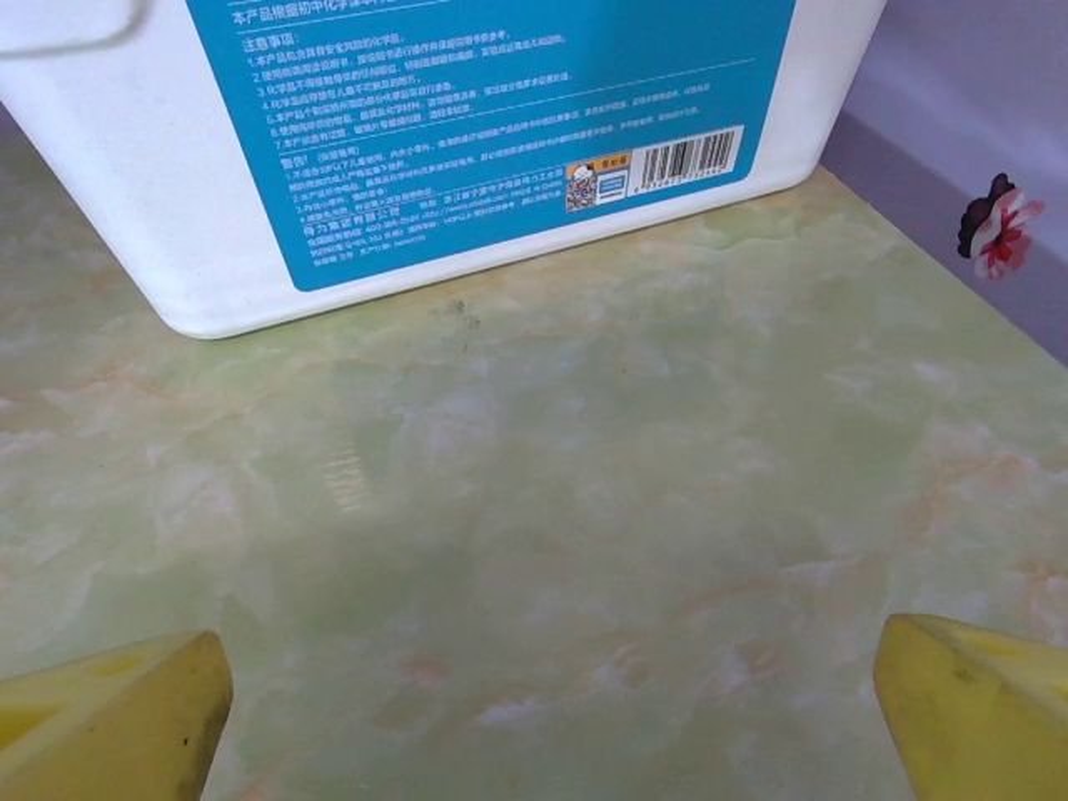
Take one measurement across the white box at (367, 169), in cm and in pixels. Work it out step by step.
Physical size ≈ 27.2 cm
Edge pixels: (52, 169), (813, 169)
Apparent size = 813 − 52 = 761 px
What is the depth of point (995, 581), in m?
0.167
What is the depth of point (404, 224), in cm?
21.8
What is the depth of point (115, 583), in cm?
17.1
